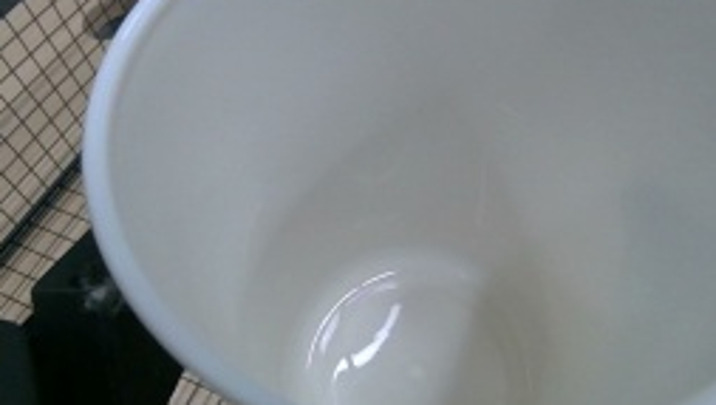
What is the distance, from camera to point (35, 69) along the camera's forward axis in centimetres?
41.7

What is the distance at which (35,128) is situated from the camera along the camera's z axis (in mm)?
385

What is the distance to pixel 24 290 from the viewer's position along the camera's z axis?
321 millimetres

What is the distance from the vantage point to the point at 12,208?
1.155 ft

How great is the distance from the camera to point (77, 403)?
0.238ft

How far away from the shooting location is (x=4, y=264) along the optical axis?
0.331 m

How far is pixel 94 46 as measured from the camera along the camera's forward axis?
42.4 cm

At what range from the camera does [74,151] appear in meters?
0.370

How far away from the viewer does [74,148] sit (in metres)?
0.371
